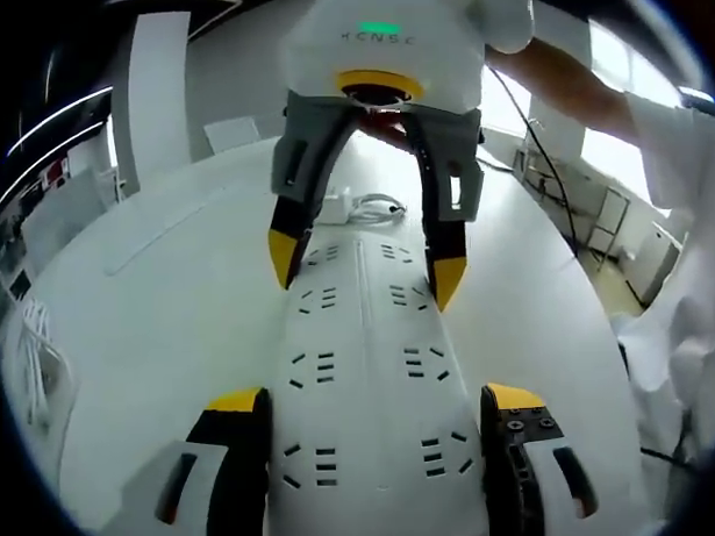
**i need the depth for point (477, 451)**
2.6 in

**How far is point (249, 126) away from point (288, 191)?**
61.6 in

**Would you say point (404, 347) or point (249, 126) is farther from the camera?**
Point (249, 126)

